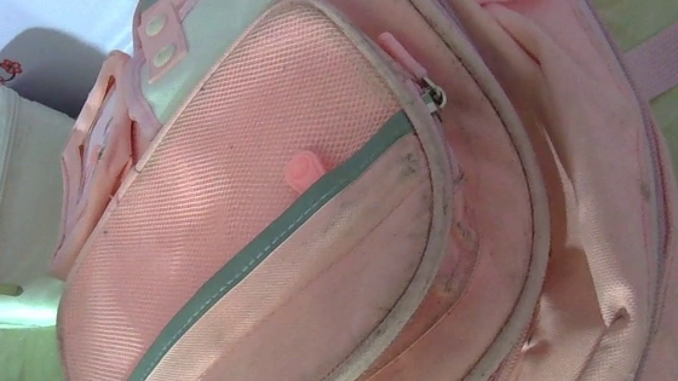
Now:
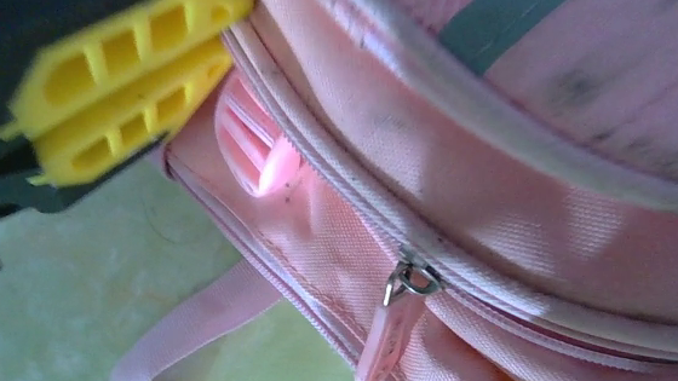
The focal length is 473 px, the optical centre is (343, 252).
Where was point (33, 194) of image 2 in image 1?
moved
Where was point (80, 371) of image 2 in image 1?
out of view
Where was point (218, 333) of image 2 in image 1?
out of view
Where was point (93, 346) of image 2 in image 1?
out of view
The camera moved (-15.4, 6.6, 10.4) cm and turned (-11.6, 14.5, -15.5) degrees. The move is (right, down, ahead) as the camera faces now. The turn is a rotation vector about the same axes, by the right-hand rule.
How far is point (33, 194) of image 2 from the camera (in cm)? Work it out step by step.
Match in image 1: it moved, so can't triangulate
Depth by eye ~ 10.6 cm
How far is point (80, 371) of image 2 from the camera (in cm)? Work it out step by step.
Match in image 1: out of view, so can't triangulate
Depth by eye ~ 21.3 cm
